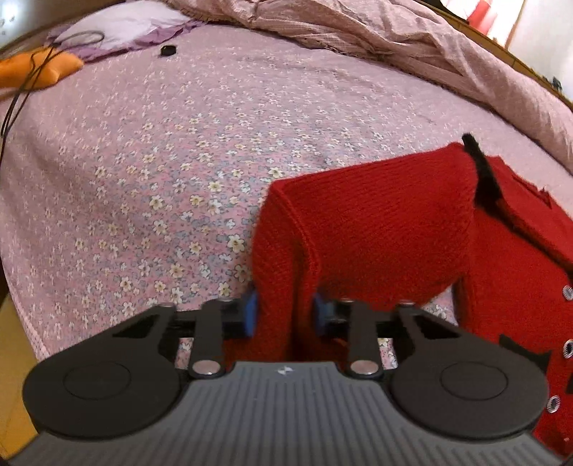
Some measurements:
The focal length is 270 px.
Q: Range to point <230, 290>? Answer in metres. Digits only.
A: 0.165
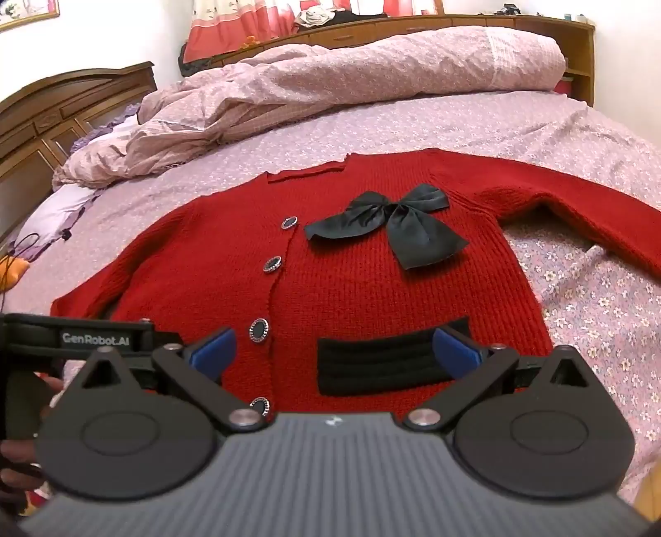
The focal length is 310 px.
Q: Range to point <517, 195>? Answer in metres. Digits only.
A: 0.257
